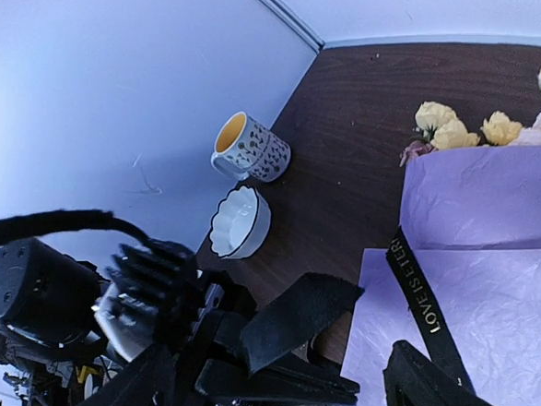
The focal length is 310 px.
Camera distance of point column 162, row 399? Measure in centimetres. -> 8.6 centimetres.
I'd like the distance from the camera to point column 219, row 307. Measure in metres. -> Point column 219, row 307 sits about 0.174 metres away.
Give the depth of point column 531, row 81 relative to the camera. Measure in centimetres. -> 27.4 centimetres from the camera.
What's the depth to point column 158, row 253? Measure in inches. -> It's about 3.8 inches away.
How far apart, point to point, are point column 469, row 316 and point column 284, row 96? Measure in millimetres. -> Around 661 millimetres, point to point.
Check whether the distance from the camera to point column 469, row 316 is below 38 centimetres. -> Yes.
